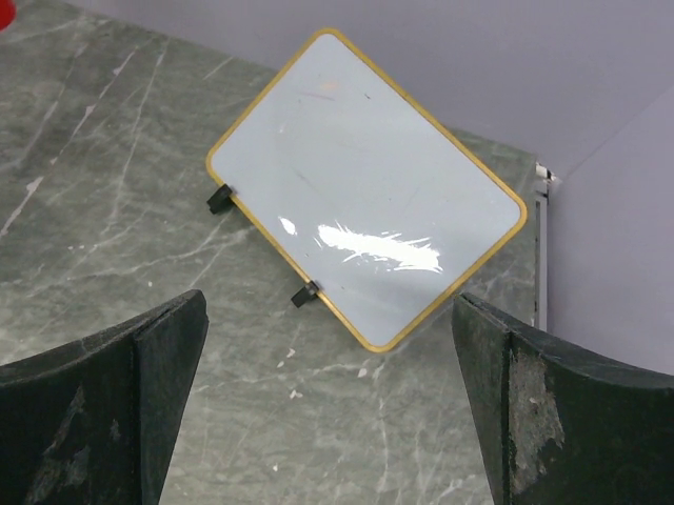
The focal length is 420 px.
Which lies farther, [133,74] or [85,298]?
[133,74]

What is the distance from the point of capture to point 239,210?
0.49 m

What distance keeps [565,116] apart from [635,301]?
10.26 inches

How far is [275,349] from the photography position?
0.43 m

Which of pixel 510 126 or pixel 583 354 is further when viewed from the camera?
pixel 510 126

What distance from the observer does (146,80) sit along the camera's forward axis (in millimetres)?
546

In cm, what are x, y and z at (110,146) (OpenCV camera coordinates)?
(-28.2, -12.3, 49.2)

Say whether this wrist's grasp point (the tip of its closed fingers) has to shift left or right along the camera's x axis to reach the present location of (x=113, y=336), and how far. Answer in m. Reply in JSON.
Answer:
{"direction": "left", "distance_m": 0.051}

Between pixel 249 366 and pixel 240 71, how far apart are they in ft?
1.35

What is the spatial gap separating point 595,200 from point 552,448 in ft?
1.78

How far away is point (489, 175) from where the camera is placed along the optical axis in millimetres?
399

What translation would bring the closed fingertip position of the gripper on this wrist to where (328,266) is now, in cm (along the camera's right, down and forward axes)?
(-1.5, 0.1, 28.6)

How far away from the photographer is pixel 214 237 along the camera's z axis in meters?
0.47

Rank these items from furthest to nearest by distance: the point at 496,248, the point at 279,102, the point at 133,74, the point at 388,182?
the point at 133,74 > the point at 279,102 > the point at 388,182 > the point at 496,248

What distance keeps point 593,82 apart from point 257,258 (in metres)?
0.45

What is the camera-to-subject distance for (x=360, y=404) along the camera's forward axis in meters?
0.42

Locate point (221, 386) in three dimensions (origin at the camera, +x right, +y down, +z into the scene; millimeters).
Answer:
(-120, 134, 402)

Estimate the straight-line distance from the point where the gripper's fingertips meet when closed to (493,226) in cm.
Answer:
29.0

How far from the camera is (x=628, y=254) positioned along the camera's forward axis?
1.475 feet

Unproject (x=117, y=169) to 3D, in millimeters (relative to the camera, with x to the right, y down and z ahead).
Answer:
(-266, -93, 481)

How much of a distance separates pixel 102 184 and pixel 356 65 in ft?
1.03

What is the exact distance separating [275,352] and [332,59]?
12.41 inches

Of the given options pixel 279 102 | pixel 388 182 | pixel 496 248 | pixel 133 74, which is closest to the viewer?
pixel 496 248

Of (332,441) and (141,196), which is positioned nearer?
(332,441)

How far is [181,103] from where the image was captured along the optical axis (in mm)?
539

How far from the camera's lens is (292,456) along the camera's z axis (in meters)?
0.39

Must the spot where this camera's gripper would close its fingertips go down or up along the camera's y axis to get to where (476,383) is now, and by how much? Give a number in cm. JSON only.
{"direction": "down", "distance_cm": 2.3}
